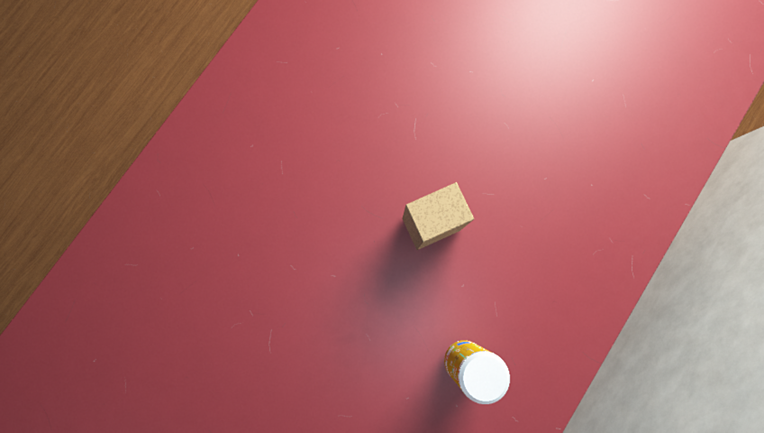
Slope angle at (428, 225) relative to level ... 0°
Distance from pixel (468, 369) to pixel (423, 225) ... 163 millimetres
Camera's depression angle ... 81°
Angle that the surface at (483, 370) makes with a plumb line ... 90°
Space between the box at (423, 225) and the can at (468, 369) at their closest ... 131 millimetres
